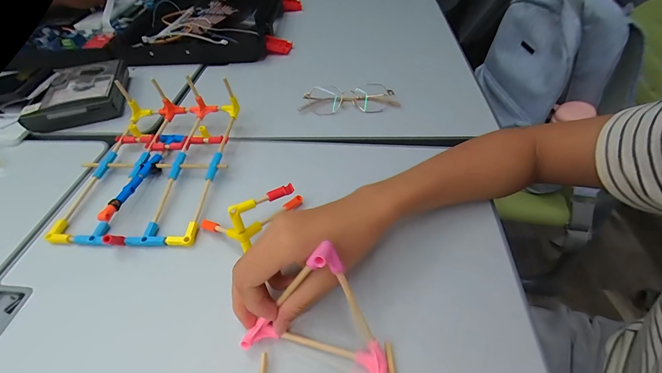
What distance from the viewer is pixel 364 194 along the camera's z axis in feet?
0.900

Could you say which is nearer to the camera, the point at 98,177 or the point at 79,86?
the point at 98,177

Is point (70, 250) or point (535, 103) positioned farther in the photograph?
point (535, 103)

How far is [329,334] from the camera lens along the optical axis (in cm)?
25.7

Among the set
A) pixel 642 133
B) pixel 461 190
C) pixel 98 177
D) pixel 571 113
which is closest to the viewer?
pixel 642 133

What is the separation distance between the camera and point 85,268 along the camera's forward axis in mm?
306

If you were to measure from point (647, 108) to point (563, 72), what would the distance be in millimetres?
335

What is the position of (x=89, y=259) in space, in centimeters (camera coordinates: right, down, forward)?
(-24.6, 7.4, 31.0)

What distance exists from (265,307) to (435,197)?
0.185 meters

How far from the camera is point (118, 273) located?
1.002 ft

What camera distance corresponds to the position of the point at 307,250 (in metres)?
0.222

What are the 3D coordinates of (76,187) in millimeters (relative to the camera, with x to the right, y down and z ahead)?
(-311, 1, 372)

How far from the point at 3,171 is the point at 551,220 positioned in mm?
978

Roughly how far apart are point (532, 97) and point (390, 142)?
0.358 metres

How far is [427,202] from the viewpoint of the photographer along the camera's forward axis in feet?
0.967

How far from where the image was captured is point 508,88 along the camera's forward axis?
63.3 cm

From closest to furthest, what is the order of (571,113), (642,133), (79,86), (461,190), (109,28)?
(642,133) < (461,190) < (79,86) < (571,113) < (109,28)

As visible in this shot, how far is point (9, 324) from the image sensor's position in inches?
10.77

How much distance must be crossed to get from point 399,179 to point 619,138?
0.573 ft

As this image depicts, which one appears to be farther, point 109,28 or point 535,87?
point 109,28

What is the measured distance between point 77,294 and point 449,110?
77.1 cm

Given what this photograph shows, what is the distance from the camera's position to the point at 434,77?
0.671 metres

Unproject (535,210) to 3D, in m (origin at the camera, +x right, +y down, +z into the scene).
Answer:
(0.453, 0.054, 0.677)
